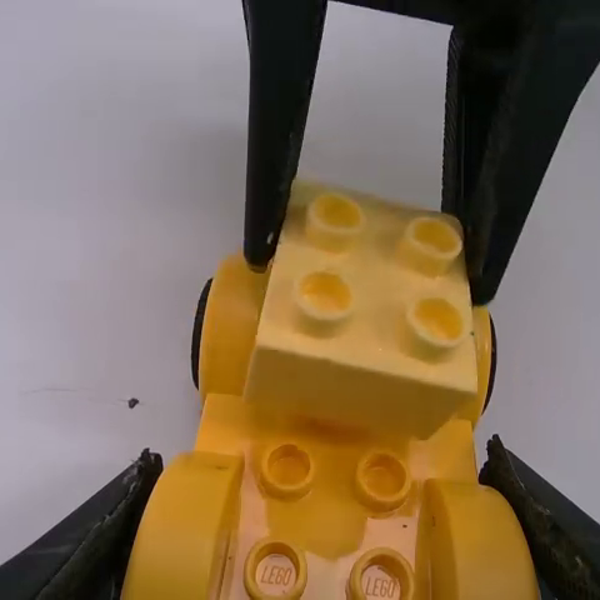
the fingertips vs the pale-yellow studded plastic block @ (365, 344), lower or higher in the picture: Lower.
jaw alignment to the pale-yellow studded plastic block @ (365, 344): 0.008 m to the right, 0.034 m up.
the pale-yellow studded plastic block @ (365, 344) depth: 0.075 m.
